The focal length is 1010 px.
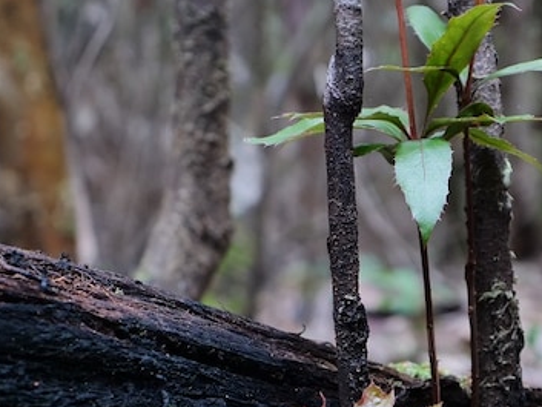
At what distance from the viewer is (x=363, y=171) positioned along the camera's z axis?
5.89 m

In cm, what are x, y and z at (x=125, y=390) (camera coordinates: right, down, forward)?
(-21, 27, 149)

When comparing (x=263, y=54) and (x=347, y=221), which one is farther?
(x=263, y=54)

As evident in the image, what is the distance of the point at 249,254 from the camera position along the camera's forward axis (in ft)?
20.5

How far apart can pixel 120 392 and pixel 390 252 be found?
5656mm

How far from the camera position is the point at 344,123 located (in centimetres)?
141

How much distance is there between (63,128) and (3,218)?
453 mm

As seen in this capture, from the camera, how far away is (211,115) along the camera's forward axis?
9.16ft

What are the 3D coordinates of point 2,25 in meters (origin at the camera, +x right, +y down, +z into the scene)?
(-1.08, -0.72, 4.24)

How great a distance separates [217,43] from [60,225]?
5.55 ft

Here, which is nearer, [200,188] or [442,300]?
[200,188]

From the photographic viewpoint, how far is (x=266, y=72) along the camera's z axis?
476 centimetres

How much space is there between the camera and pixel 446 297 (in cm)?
577

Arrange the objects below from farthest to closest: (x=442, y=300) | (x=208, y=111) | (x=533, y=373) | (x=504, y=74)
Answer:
1. (x=442, y=300)
2. (x=533, y=373)
3. (x=208, y=111)
4. (x=504, y=74)

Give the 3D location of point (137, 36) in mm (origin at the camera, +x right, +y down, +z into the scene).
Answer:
(-1086, -1374, 8477)

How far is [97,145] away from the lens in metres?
9.44

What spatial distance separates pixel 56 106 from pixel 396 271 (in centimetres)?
278

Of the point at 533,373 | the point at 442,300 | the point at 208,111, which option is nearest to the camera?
the point at 208,111

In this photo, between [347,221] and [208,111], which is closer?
[347,221]

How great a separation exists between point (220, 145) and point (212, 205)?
0.55 ft

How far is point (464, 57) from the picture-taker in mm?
1405

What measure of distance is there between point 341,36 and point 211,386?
57cm

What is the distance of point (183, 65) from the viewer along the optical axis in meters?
2.83
